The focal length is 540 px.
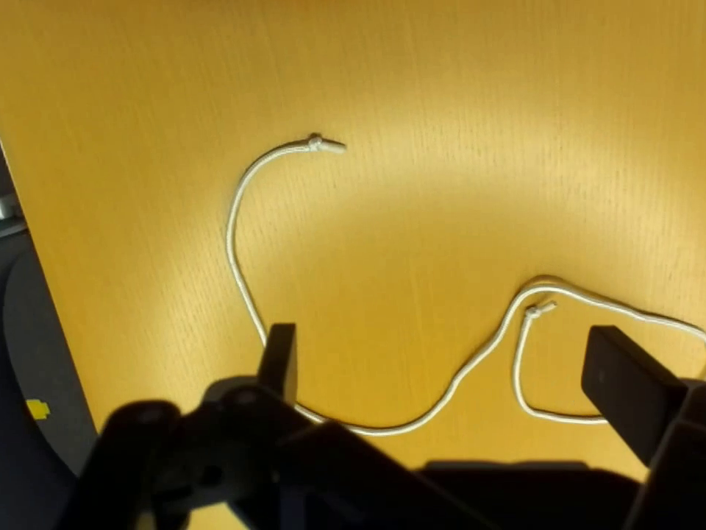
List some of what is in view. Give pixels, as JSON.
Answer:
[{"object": "white rope", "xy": [387, 430]}]

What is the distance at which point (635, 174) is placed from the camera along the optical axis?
448 mm

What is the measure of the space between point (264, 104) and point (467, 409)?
356 mm

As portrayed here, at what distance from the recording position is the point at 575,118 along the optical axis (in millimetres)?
428

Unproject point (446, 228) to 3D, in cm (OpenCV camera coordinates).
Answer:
(8.1, -3.1, 46.7)

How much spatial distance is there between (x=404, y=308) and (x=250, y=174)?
185 millimetres

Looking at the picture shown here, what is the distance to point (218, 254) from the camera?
47.3 centimetres

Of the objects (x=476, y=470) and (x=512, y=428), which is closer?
(x=476, y=470)

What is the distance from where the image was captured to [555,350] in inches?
20.58

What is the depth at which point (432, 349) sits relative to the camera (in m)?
0.523

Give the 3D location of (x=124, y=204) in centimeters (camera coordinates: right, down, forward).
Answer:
(-19.3, -5.1, 45.2)

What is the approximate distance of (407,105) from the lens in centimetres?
42.1

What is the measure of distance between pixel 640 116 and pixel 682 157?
53mm

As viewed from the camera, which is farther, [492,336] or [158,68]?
[492,336]

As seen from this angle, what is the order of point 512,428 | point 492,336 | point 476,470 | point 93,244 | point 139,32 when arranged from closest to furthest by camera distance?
point 476,470 → point 139,32 → point 93,244 → point 492,336 → point 512,428

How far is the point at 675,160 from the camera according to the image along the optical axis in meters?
0.443

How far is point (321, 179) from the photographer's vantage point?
44.6cm

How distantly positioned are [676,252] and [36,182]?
550 mm
